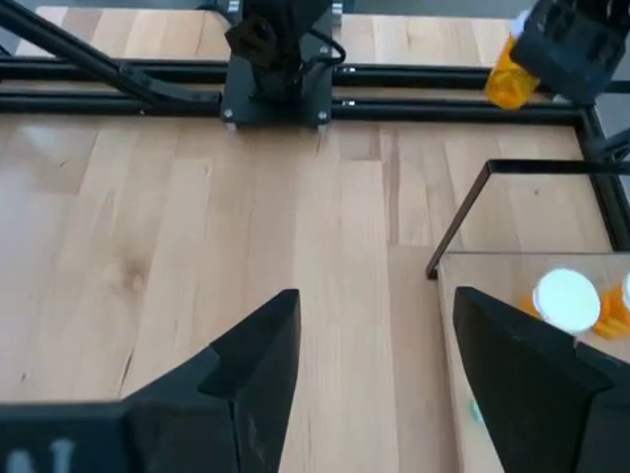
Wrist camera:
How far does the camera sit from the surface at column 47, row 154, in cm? 49.2
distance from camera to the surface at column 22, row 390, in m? 0.380
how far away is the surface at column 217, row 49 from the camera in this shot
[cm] 56.1
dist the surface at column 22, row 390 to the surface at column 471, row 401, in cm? 38.1
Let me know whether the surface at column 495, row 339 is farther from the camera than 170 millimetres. no
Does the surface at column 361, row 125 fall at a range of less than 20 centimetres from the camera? no
